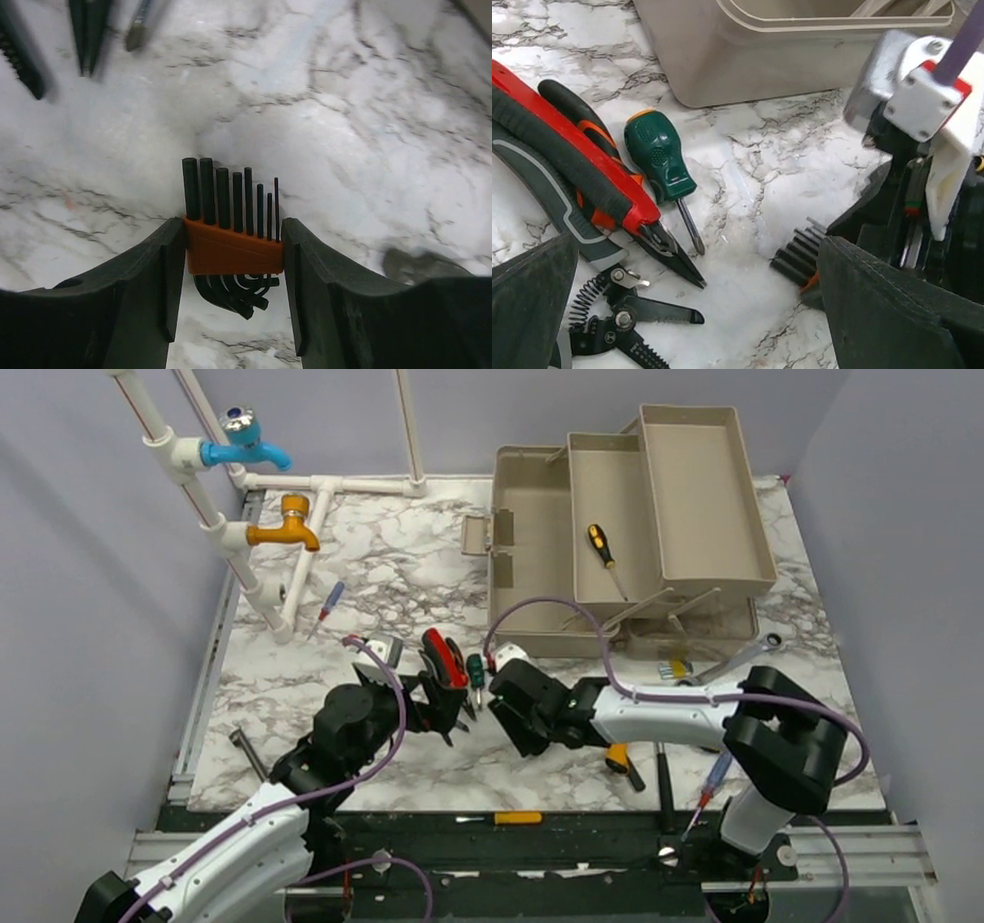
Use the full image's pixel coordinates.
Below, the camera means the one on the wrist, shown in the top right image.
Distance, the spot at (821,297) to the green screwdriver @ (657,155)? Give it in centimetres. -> 14.3 cm.
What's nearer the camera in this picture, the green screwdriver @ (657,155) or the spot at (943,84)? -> The spot at (943,84).
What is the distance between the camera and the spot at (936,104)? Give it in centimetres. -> 14.8 cm.
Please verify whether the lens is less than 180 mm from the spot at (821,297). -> No.
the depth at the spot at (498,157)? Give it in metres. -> 0.214 m.
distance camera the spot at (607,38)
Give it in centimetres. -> 30.7 cm.
